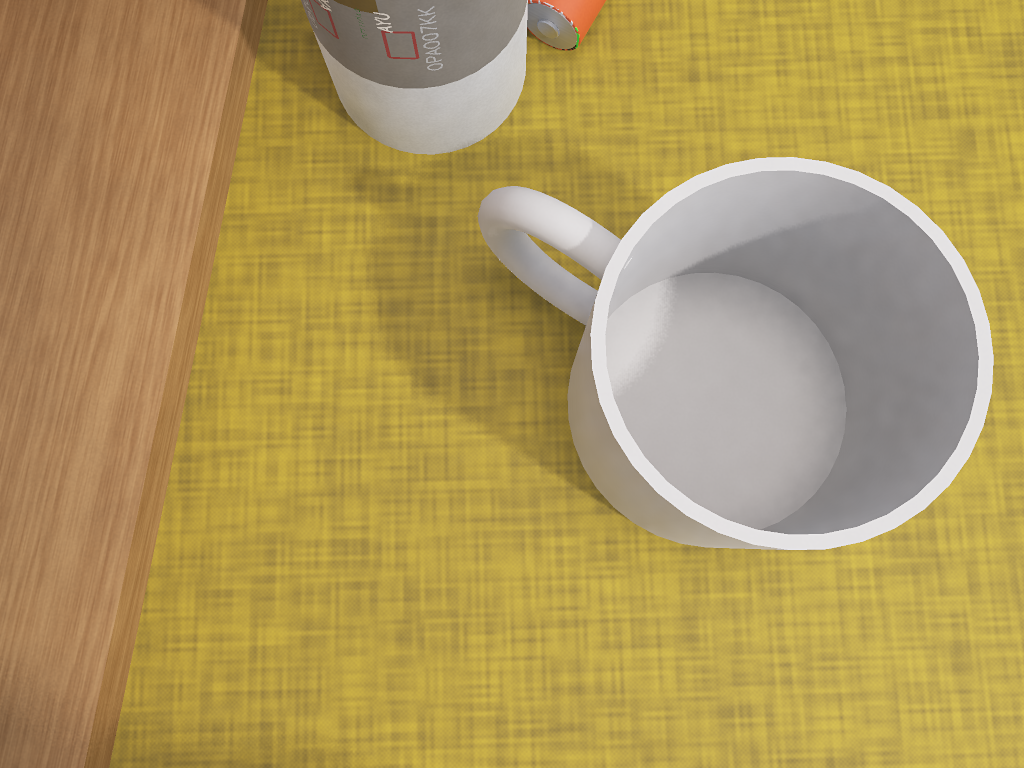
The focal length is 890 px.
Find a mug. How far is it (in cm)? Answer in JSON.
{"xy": [763, 352], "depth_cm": 25.5}
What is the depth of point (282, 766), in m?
0.239
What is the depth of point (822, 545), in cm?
17.4
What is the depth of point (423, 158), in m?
0.270
